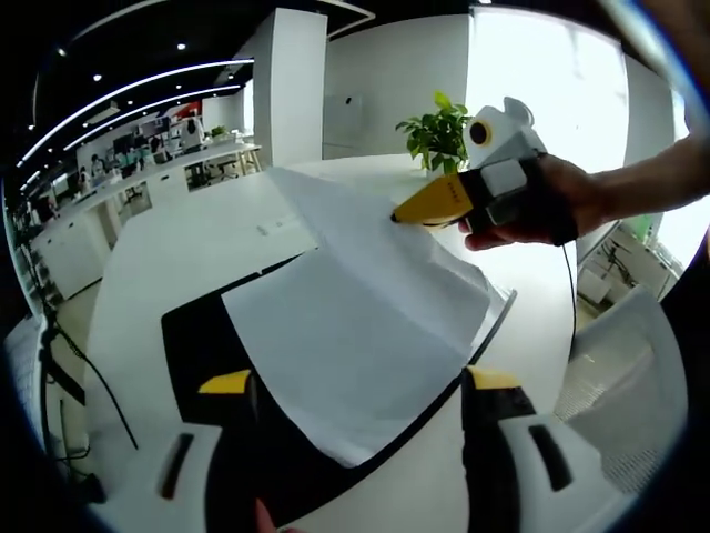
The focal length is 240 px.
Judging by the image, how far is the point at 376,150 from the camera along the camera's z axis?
289.5cm

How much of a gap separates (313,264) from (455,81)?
2.720 metres

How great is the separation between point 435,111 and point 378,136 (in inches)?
34.34

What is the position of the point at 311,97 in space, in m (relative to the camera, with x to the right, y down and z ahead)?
(-0.582, -2.106, 2.317)

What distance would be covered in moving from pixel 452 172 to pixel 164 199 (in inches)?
89.01

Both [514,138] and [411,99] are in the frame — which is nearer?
[514,138]

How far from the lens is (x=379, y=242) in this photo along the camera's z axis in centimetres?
14.1

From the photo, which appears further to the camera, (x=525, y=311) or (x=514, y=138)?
(x=525, y=311)

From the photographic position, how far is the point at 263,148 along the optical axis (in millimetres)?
2511

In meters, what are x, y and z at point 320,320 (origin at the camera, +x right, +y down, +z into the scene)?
(-0.047, 0.067, 0.284)

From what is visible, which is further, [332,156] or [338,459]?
[332,156]

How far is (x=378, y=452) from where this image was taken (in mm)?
160

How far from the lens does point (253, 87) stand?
213.7cm

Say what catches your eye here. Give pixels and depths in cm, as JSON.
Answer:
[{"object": "potted plant", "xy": [438, 133], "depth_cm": 73.4}]

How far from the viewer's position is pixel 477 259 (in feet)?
1.377

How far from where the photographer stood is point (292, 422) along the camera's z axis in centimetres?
18.0

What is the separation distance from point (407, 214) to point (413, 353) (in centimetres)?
17.1

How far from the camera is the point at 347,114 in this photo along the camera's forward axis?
9.416ft
